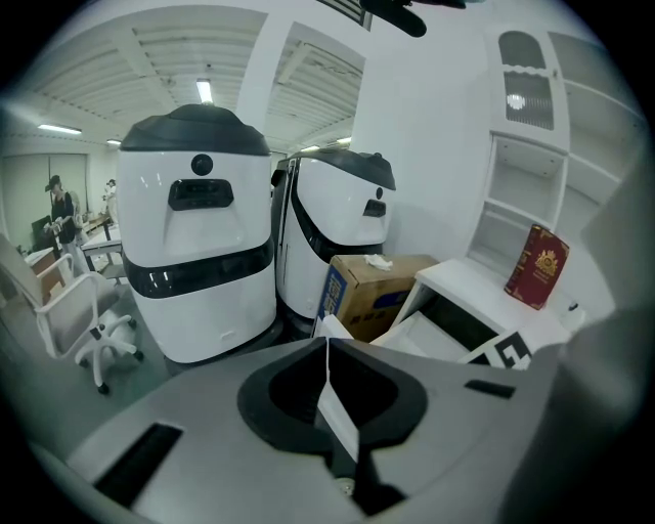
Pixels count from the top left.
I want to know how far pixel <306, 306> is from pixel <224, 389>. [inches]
31.0

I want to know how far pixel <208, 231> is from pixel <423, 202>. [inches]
42.2

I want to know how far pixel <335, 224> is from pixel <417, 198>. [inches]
24.7

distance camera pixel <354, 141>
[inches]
48.2

